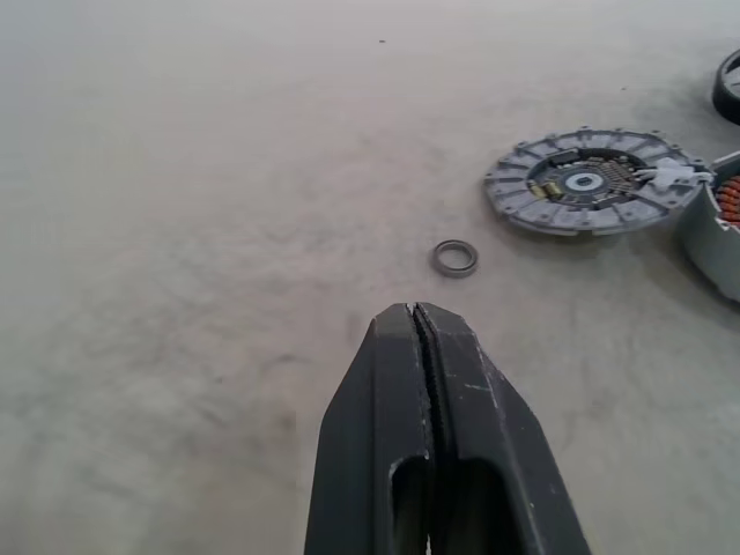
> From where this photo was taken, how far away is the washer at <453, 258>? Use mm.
Close to 191mm.
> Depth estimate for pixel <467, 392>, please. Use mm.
I'd estimate 66mm.
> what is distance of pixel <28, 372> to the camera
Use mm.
I'd estimate 160mm.
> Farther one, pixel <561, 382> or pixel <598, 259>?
Pixel <598, 259> is further away.
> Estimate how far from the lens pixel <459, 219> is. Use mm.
About 207mm.
